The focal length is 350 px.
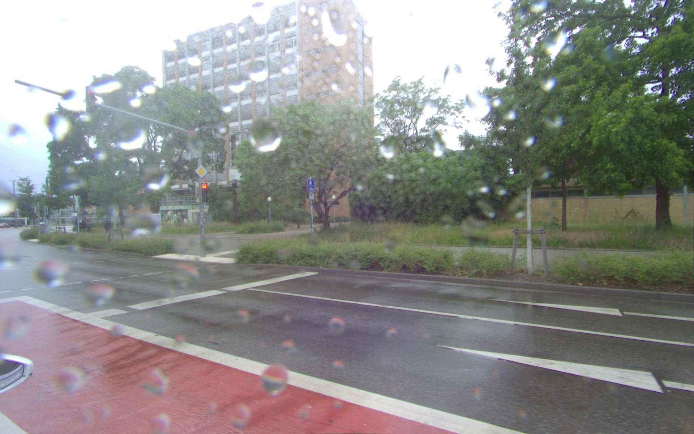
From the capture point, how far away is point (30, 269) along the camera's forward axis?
1202cm

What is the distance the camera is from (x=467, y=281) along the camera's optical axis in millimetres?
8528

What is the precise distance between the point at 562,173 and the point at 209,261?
47.0 feet

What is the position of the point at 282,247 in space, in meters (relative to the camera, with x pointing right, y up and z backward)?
(-2.27, -0.79, -12.41)

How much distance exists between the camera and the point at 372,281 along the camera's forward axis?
9916 mm

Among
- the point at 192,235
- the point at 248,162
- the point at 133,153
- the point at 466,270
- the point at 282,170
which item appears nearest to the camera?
the point at 466,270

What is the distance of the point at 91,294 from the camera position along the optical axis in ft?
25.6

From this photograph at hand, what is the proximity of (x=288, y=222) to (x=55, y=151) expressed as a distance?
30689 millimetres

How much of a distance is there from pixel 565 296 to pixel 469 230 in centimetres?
1128

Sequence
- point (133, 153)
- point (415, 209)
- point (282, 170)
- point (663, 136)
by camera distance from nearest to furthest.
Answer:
point (663, 136)
point (282, 170)
point (415, 209)
point (133, 153)

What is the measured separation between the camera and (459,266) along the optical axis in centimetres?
1011

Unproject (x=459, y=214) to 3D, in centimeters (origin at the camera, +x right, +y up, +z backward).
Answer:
(837, 65, -2654)

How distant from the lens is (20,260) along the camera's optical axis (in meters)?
15.3

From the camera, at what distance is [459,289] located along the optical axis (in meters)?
7.92

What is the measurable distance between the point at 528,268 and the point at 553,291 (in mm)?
1180

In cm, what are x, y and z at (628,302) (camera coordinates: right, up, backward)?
(538, -146, -681)

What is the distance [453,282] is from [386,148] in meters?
12.2

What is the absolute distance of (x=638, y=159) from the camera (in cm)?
1161

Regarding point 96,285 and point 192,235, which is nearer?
point 96,285

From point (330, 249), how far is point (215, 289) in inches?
165

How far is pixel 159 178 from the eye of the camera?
42.5m

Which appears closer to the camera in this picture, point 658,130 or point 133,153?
point 658,130

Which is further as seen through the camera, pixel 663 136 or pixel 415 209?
pixel 415 209
